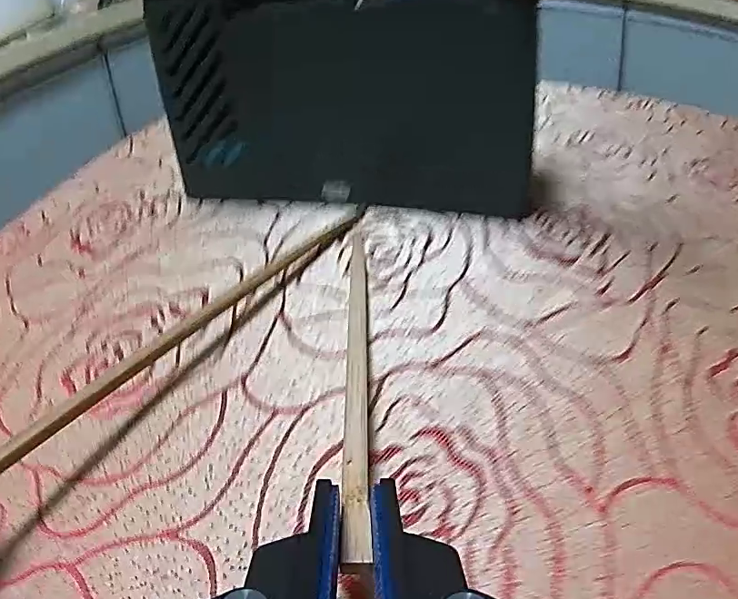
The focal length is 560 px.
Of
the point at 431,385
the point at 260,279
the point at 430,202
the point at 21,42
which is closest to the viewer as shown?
the point at 431,385

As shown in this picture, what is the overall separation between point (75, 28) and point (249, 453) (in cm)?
83.8

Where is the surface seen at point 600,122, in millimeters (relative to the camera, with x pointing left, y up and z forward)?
(-190, 150, 420)

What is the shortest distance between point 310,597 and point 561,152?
13.86 inches

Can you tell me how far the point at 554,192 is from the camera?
31.4cm

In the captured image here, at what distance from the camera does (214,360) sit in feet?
0.695

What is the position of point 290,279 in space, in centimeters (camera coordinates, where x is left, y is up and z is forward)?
(3.6, 0.9, 25.5)

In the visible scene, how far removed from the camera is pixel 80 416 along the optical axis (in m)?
0.180

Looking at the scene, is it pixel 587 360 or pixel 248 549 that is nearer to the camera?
pixel 248 549

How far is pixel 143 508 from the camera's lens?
0.156m

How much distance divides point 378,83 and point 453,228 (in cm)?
8.2

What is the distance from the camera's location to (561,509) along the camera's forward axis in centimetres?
14.9

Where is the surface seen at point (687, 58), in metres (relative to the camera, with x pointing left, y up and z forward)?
(-0.600, 0.475, 0.869)

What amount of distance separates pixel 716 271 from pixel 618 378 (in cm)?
10.9

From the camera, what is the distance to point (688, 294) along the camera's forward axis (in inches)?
8.99

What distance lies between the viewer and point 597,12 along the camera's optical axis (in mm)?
894

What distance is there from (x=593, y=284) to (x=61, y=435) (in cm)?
23.0

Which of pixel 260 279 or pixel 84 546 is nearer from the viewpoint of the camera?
pixel 84 546

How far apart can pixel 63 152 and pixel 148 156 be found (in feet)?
1.561

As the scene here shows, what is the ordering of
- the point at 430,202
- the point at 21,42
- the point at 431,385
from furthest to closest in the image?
the point at 21,42 → the point at 430,202 → the point at 431,385

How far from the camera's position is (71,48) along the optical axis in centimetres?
73.1

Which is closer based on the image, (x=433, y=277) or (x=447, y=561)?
(x=447, y=561)

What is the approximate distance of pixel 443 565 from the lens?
8.9 cm
